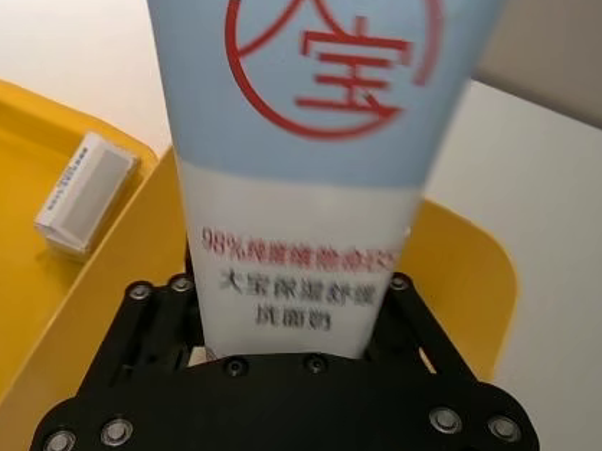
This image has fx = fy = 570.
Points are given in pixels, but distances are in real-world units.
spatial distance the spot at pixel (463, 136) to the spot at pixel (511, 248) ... 0.09 m
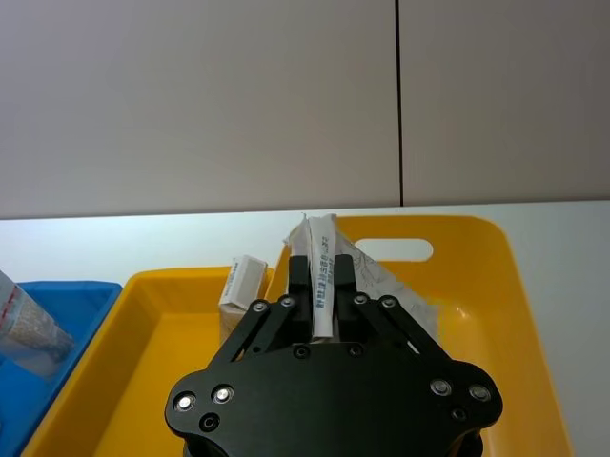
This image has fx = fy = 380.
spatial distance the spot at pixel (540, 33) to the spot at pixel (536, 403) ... 0.35 m
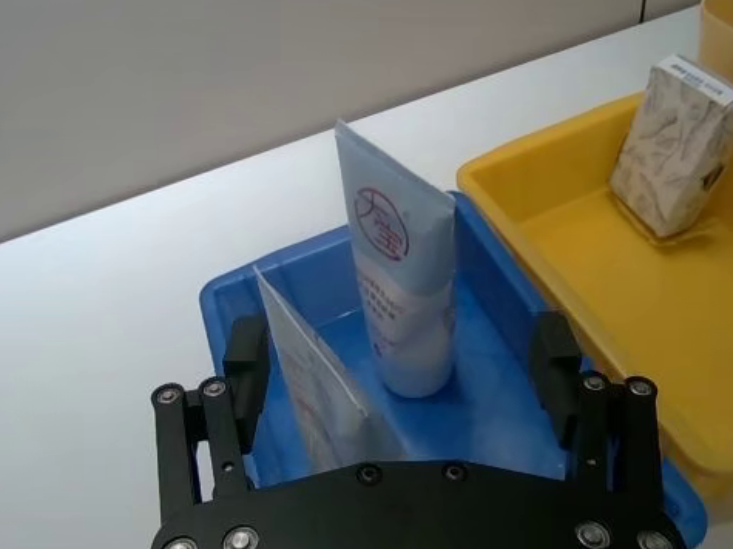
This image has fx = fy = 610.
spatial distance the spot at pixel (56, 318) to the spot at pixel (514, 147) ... 0.36 m
